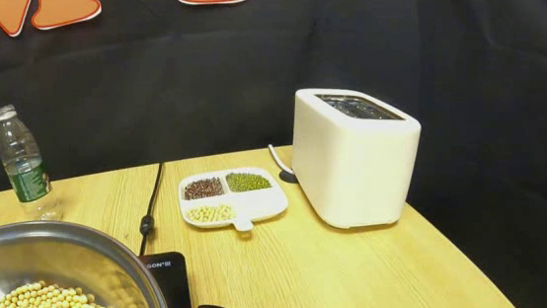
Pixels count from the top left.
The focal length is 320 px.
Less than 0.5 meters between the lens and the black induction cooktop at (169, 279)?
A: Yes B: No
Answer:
A: Yes
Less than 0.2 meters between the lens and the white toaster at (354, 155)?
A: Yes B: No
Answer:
B: No
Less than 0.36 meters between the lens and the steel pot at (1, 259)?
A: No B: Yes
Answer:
B: Yes
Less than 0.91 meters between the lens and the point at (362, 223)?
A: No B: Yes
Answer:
B: Yes
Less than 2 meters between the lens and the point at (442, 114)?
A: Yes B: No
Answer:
A: Yes
